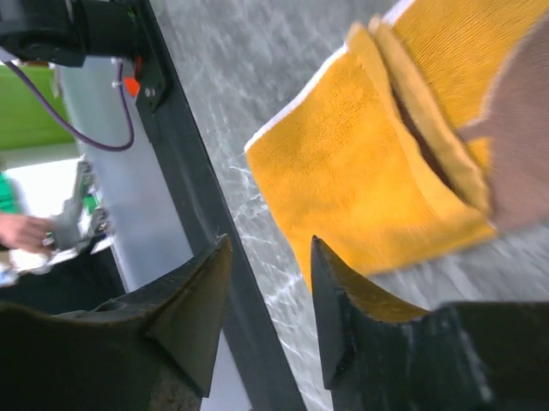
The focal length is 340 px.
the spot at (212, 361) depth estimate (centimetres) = 11
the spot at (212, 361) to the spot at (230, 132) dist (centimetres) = 25
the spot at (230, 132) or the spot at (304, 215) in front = spot at (304, 215)
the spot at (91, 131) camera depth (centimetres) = 72
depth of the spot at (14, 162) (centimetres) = 102
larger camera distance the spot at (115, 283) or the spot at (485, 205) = spot at (115, 283)
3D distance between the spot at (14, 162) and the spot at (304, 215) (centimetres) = 114
